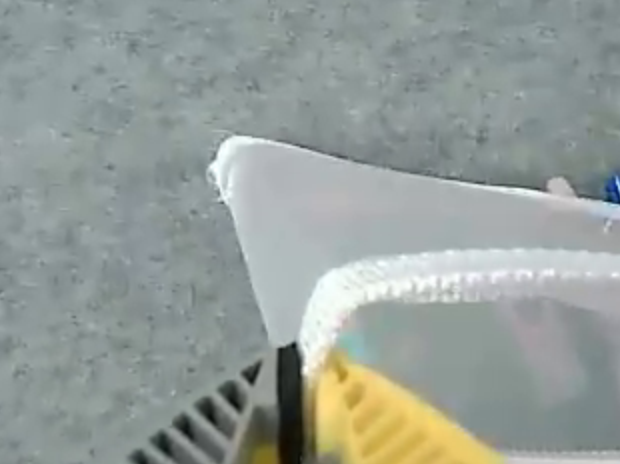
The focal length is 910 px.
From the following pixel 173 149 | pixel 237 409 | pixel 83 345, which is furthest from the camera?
pixel 173 149

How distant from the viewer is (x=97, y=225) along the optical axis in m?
0.333

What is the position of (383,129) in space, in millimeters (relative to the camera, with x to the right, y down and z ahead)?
(28, -40, 352)

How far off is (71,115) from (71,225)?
0.045 meters

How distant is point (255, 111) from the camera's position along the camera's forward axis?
354 millimetres

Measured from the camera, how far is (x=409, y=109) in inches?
14.02

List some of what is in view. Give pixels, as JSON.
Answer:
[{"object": "pouch", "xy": [565, 337]}]

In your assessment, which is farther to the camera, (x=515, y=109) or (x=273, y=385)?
(x=515, y=109)

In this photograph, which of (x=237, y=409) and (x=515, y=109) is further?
(x=515, y=109)

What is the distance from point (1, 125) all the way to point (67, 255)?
60mm

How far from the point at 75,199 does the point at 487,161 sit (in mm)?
156

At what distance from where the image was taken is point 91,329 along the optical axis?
318 millimetres

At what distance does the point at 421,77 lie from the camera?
362 millimetres

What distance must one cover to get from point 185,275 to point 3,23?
5.09 inches

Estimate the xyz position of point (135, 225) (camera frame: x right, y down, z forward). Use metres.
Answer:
(-0.064, -0.003, 0.334)

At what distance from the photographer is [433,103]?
1.174ft

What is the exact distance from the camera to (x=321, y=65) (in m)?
0.363

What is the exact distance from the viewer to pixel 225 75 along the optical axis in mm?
359
